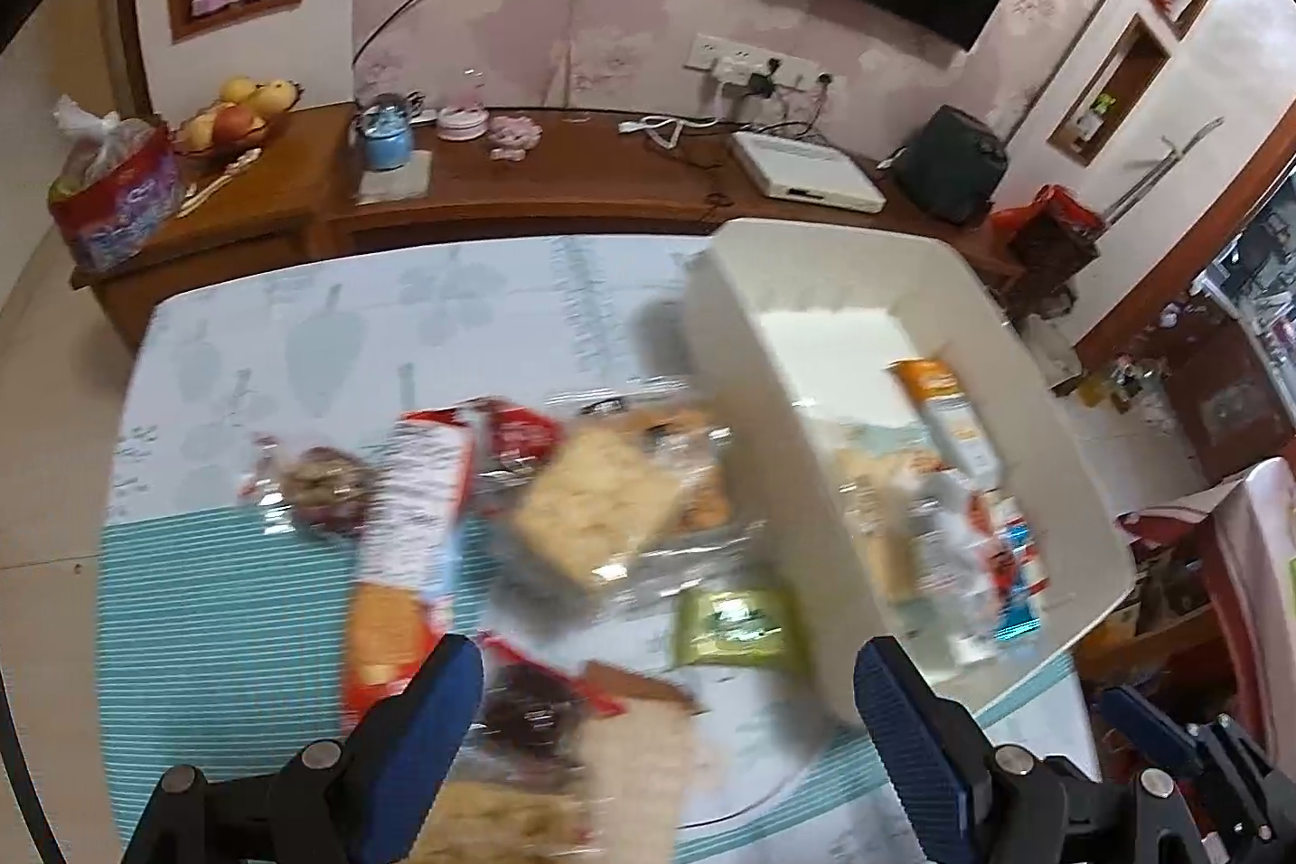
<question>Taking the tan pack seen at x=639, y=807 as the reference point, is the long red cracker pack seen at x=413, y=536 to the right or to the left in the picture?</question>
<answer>left</answer>
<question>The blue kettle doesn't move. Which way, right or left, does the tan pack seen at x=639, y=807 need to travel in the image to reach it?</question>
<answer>left</answer>
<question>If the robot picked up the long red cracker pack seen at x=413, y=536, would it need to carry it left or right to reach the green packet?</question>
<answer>right</answer>
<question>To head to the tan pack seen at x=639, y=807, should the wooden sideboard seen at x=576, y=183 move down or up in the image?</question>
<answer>down</answer>
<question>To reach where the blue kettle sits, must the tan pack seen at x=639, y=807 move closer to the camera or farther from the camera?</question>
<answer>farther</answer>
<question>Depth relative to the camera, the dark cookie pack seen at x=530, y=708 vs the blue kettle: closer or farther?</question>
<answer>closer</answer>
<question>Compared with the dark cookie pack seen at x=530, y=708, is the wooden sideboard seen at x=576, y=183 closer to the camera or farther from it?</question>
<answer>farther</answer>
